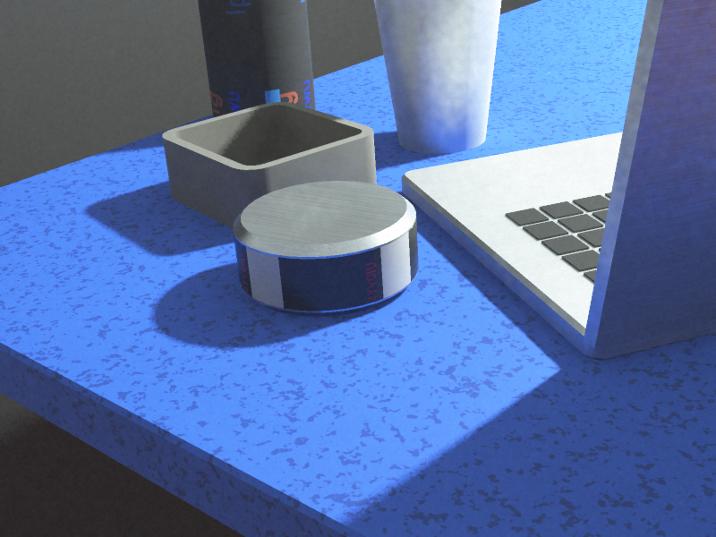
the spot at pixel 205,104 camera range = 1105 mm
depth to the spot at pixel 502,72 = 797 mm
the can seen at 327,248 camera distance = 426 mm
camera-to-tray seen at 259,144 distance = 622 mm
